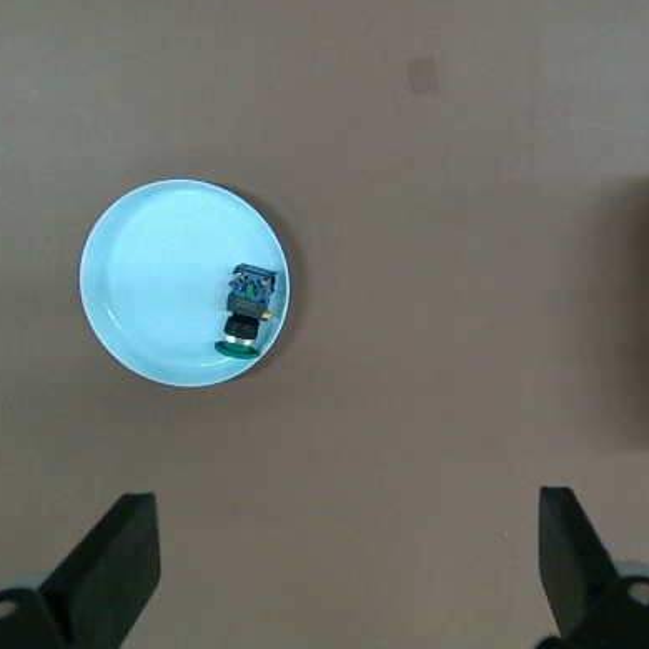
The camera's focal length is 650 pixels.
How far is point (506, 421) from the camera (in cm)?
59.4
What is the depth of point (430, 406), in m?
0.593
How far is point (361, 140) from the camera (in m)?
0.561
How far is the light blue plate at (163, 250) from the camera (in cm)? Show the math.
Actual size: about 18.4 cm
Edge pixels: (80, 282), (288, 282)
Size in pixels = 288 - 80 = 208 px
Depth = focal length * actual size / size in pixels = 650 * 18.4 / 208 = 57.5 cm
